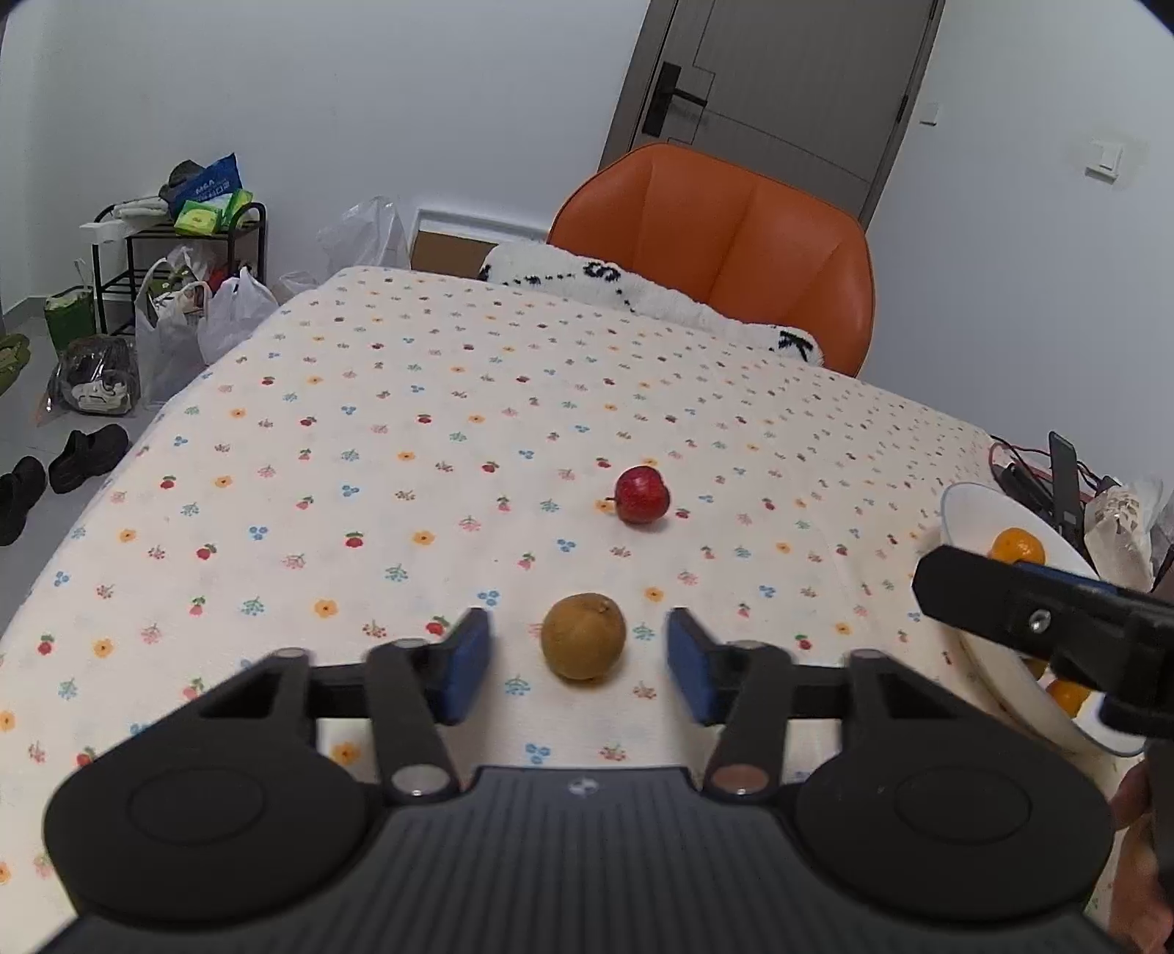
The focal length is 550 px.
In the picture, is moving to the white plate at (x=976, y=511) from the centre a move towards or away from the right edge?
1: away from 2: towards

2: towards

If someone looks at a mirrored copy of this photo, which side, left or right, should they search for the white plate at (x=976, y=511)?
1: right 2: left

2: left

